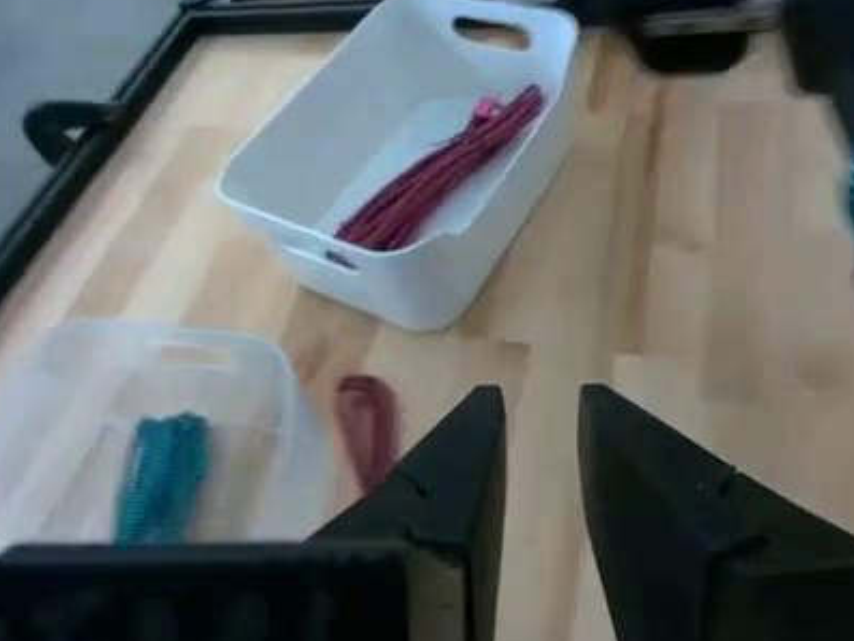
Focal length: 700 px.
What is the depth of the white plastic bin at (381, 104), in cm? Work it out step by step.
Actual span ≈ 21.2 cm
Opposite edges: (312, 290), (501, 2)
Span in the image = √((501 − 312)² + (290 − 2)²) = 344 px
Distance = focal length × actual span / span in the image = 700 × 21.2 / 344 = 43.1 cm
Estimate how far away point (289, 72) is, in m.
0.573
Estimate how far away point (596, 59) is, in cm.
51.2
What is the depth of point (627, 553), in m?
0.080
